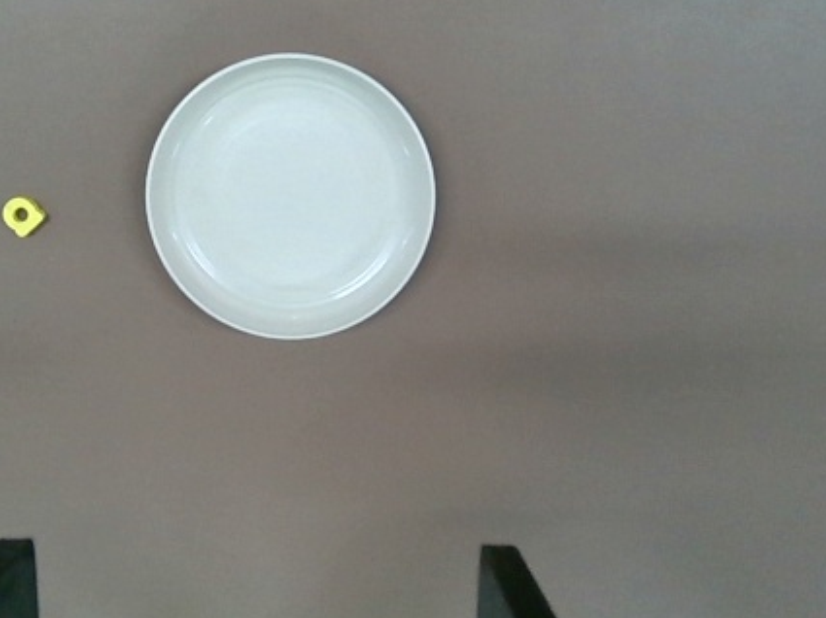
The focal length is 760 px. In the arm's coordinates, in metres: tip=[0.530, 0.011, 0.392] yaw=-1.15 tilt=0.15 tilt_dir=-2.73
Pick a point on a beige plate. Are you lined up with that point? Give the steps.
Beige plate: at (290, 195)
Spot straight below the gripper: (293, 224)
Gap right in the picture ≈ -0.002 m
Gap up in the picture ≈ 0.022 m
Picture right, in the arm's axes = (cos(yaw), sin(yaw)) = (cos(-1.15), sin(-1.15)) = (0.408, -0.913)
Picture up, in the arm's axes = (-sin(yaw), cos(yaw)) = (0.913, 0.408)
Move = gap right × picture right + gap up × picture up = -0.002 × (0.408, -0.913) + 0.022 × (0.913, 0.408) = (0.019, 0.011) m
Goal = tip + move = (0.530, 0.011) + (0.019, 0.011) = (0.549, 0.022) m
Distance to move = √(0.019² + 0.011²) = 0.022 m
Lined up (within 0.02 m)? 0.022 ≥ 0.02, so no
